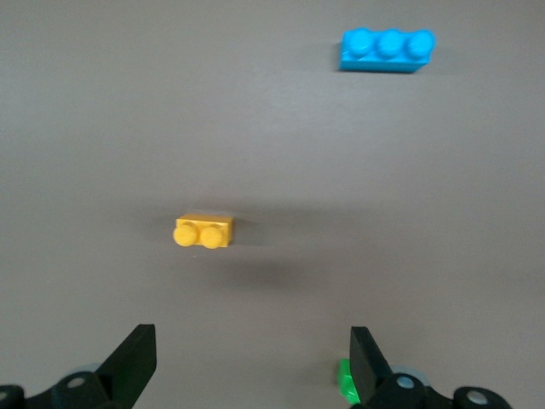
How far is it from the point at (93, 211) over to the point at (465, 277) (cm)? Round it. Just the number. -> 51
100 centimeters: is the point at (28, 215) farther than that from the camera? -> No
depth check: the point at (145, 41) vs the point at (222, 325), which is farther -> point at (222, 325)
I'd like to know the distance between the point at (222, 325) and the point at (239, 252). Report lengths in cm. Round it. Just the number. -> 11
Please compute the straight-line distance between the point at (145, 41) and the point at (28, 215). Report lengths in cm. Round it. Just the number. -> 28
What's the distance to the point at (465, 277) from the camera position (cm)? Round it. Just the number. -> 44
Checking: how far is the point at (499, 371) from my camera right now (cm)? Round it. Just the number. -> 46
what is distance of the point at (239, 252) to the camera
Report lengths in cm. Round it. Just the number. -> 44
